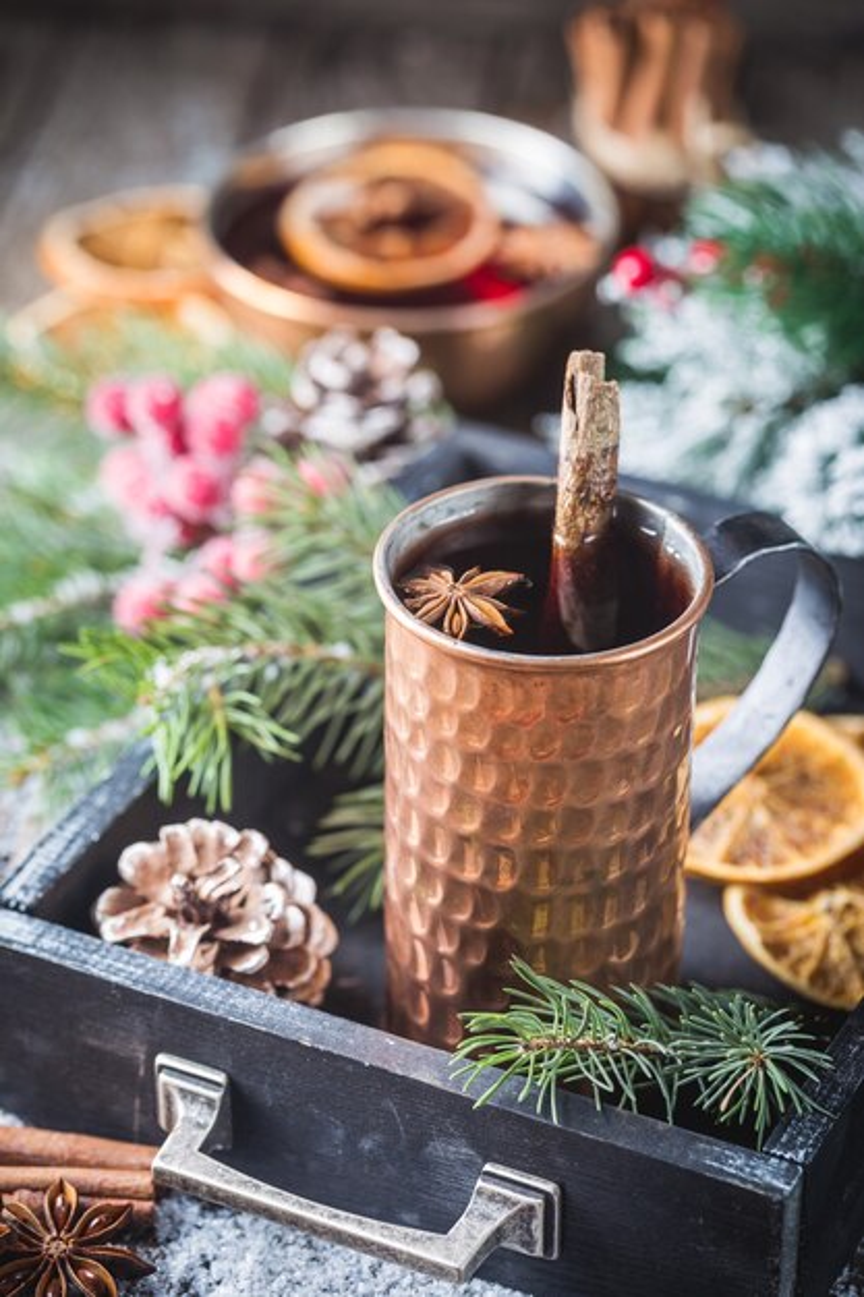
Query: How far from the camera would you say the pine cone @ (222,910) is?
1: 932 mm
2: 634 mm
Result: 2
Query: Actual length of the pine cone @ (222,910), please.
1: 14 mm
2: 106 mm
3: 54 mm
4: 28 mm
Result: 3
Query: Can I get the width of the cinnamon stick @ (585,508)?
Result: 13 mm.
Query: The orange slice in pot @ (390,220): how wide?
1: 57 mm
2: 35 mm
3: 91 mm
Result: 1
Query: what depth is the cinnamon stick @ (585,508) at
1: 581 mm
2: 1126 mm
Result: 1
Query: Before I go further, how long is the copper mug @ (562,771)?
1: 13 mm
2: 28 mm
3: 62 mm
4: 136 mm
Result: 4
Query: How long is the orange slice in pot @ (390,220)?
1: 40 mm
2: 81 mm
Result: 2
